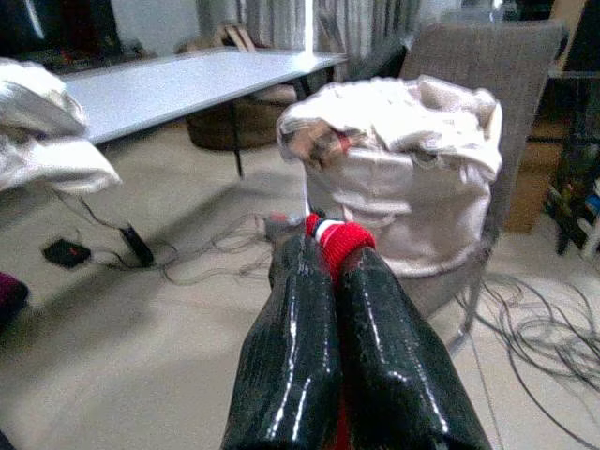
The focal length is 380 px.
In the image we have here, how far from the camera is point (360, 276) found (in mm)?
74

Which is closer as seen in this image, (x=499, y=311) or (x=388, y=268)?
(x=388, y=268)

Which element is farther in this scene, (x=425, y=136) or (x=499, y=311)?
(x=499, y=311)

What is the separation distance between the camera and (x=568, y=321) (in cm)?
108.6

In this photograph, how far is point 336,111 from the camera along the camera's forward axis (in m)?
0.707

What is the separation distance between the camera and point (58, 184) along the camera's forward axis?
0.637m

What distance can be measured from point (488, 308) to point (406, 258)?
0.569 meters

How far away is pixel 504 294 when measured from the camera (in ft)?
3.887

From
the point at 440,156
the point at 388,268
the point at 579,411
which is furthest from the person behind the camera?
the point at 579,411

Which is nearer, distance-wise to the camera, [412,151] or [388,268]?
[388,268]

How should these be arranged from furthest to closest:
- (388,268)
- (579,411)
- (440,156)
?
(579,411), (440,156), (388,268)

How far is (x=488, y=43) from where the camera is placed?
838 millimetres

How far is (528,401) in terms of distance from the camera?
0.897 meters

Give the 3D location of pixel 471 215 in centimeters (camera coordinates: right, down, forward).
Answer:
(32.7, -0.7, 71.1)

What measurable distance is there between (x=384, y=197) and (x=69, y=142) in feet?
1.850

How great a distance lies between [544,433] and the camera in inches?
32.91

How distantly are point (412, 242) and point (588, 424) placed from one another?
23.53 inches

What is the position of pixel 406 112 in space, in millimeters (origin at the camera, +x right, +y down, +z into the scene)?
(198, -192, 687)

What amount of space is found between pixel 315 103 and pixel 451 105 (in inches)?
10.27

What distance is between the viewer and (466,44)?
86.5 centimetres

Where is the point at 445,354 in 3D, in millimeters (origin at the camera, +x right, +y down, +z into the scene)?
(24, 22, 61)

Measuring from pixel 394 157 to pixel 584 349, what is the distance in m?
0.828

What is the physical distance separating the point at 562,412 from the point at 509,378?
0.390 feet
